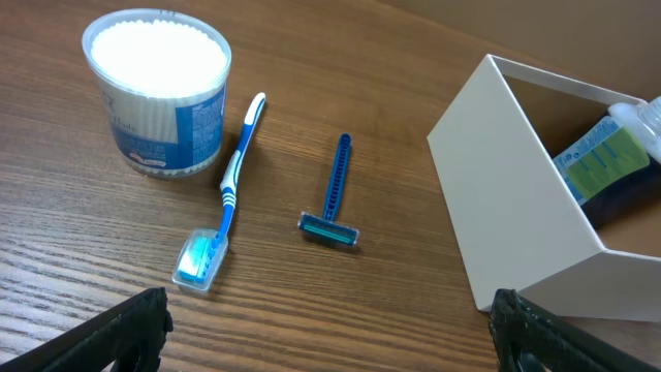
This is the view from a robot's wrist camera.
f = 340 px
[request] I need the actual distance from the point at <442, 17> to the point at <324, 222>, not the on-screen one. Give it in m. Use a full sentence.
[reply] Measured in 3D, the distance from the point at <442, 17> to the point at <324, 222> is 0.486 meters.
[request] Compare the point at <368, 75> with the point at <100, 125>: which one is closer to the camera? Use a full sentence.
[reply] Of the point at <368, 75> and the point at <100, 125>, the one in front from the camera's view is the point at <100, 125>.
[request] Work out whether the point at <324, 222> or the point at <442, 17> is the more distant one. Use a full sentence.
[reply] As for the point at <324, 222> and the point at <442, 17>, the farther away is the point at <442, 17>.
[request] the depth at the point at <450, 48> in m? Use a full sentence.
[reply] The distance between the lens and the point at <450, 48> is 0.519 meters.
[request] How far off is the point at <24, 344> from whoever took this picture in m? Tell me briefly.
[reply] The point at <24, 344> sits 0.161 meters from the camera.
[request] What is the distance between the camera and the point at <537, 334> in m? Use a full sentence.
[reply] The z-distance from the camera to the point at <537, 334> is 0.074 meters.
